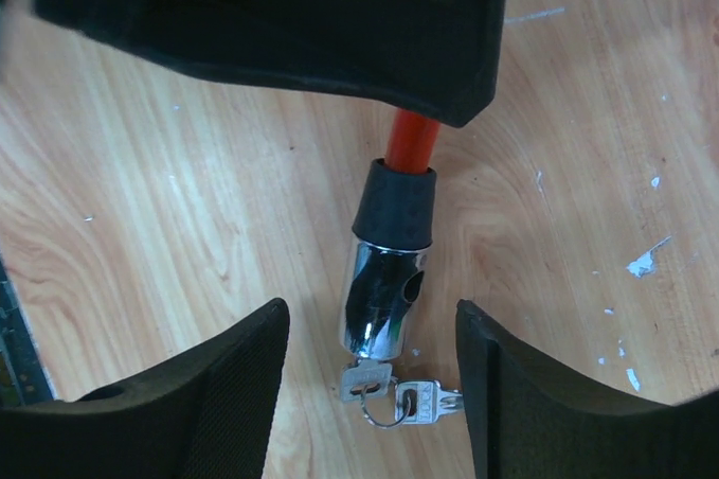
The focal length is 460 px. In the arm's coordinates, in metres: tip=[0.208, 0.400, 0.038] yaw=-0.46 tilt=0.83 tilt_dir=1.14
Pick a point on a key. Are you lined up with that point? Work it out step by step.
Key: at (364, 379)
Spot straight below the gripper: (372, 311)
Offset right in the image ≈ -0.003 m
Offset up in the image ≈ -0.027 m
Image right, in the arm's axes = (cos(yaw), sin(yaw)) = (cos(-0.46), sin(-0.46)) = (0.896, -0.444)
Image up, in the arm's axes = (-sin(yaw), cos(yaw)) = (0.444, 0.896)
Move = offset right × image right + offset up × image up = -0.003 × (0.896, -0.444) + (-0.027) × (0.444, 0.896) = (-0.015, -0.023) m
Target = tip + move = (0.208, 0.400) + (-0.015, -0.023) = (0.193, 0.377) m
Distance to move = √((-0.015)² + (-0.023)²) = 0.027 m
Lined up (within 0.02 m)? 0.027 ≥ 0.02, so no
